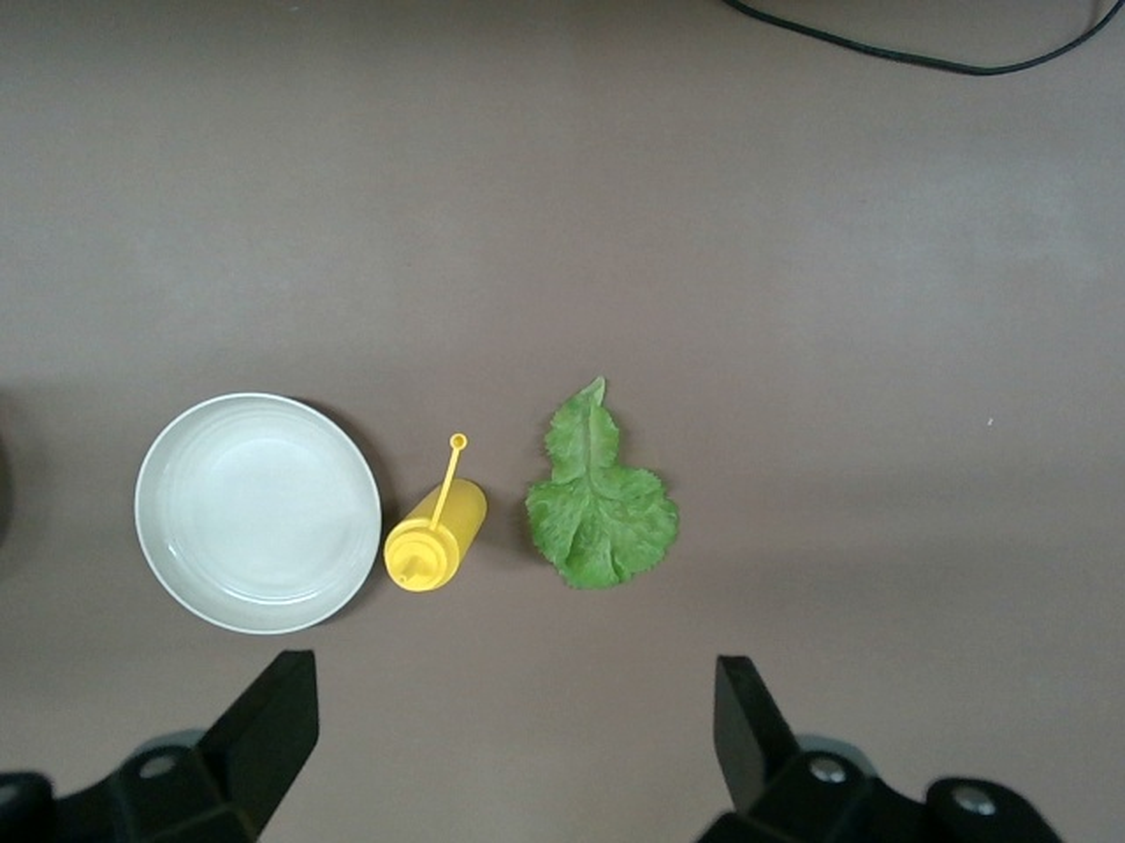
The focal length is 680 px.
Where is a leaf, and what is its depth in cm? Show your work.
Location: (603, 517)
Edges: (550, 429), (634, 574)
Apparent span = √((634 − 550)² + (574 − 429)²) = 168 px
Real span ≈ 13.7 cm
Distance = focal length × real span / apparent span = 680 × 13.7 / 168 = 55.5 cm
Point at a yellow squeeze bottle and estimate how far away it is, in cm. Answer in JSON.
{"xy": [428, 545], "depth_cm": 41.1}
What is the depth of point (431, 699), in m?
0.582
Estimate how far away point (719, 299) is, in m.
0.541
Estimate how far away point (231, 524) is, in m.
0.561
